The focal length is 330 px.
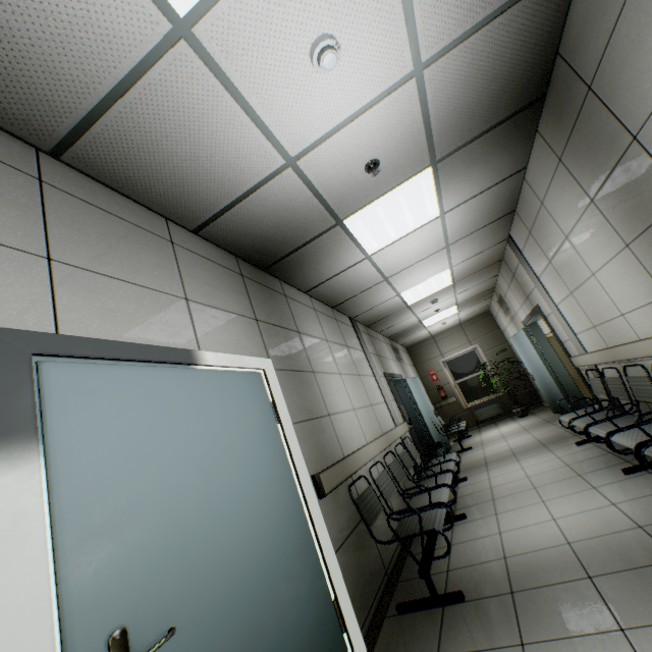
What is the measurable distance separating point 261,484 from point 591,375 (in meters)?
5.29

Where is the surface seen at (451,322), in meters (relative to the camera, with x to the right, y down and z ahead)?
(4.02, -0.11, 10.41)

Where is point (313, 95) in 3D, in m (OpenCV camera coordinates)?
(-0.08, -1.41, 1.99)

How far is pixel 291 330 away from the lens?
357 cm

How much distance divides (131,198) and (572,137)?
11.3ft

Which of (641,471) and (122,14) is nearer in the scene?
(122,14)

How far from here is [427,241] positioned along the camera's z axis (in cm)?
443

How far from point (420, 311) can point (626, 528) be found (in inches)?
217

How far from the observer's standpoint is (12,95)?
1.48m

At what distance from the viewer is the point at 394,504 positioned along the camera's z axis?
153 inches

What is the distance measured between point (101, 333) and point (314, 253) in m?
2.43

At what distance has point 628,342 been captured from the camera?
335cm

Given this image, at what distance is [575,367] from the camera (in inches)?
211

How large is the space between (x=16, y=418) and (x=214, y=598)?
1.11 m

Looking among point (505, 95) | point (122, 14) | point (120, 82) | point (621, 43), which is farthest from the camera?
point (505, 95)

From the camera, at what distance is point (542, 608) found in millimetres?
2027

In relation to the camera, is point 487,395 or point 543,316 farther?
point 487,395

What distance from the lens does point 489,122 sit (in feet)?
9.07

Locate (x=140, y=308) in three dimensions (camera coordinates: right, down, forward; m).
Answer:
(-1.06, -0.10, 1.85)

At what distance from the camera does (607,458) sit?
393 cm

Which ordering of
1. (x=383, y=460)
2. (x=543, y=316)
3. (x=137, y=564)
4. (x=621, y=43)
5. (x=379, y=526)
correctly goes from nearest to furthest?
(x=137, y=564), (x=621, y=43), (x=379, y=526), (x=383, y=460), (x=543, y=316)

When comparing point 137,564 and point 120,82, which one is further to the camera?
point 120,82

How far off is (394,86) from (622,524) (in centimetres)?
367
